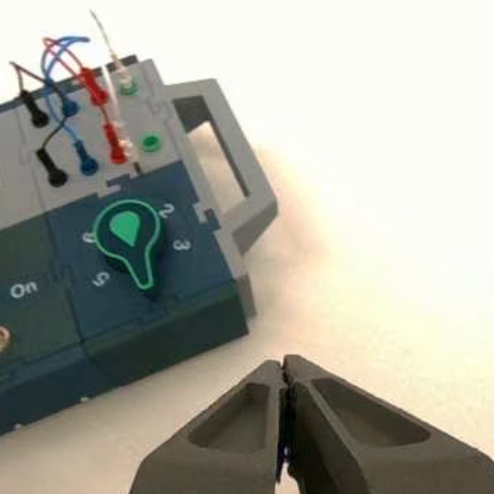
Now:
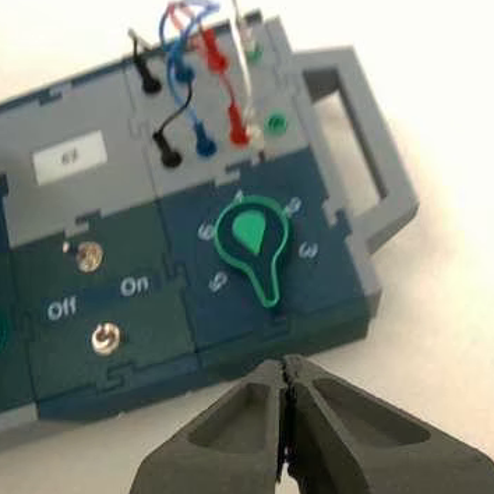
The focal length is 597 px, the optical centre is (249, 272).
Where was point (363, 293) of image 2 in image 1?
[231, 277]
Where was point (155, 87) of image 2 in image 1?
[43, 120]
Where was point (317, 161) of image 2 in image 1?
[188, 172]
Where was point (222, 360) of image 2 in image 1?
[107, 347]
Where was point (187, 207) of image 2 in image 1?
[72, 217]
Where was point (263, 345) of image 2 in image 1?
[143, 330]
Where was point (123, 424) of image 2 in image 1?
[22, 440]
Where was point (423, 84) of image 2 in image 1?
[289, 118]
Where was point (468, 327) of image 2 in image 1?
[340, 317]
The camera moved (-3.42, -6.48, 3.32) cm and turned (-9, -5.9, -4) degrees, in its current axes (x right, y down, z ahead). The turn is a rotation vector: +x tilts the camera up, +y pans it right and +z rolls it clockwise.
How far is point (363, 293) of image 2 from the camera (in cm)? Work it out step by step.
Match in image 1: (231, 277)
Lens distortion: small
Without the rotation = (231, 277) rotated by (9, 5.9, 4) degrees = (296, 183)
Disparity in y = 183 - 293 = -110 px
Pixels from centre = 183 - 272 = -89 px
Depth = (focal length * move down - pixels from centre * move ahead) / disparity = (597 * (-6.48) - (-89) * 3.32) / (-110) = (-3868.56 - (-295.48)) / (-110) = -3573.08 / (-110) = 32.5 cm
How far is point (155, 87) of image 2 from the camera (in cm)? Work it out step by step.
Match in image 1: (43, 120)
Lens distortion: small
Without the rotation = (43, 120) rotated by (9, 5.9, 4) degrees = (115, 9)
Disparity in y = 9 - 87 = -78 px
Pixels from centre = 9 - 272 = -263 px
Depth = (focal length * move down - pixels from centre * move ahead) / disparity = (597 * (-6.48) - (-263) * 3.32) / (-78) = (-3868.56 - (-873.16)) / (-78) = -2995.4 / (-78) = 38.4 cm
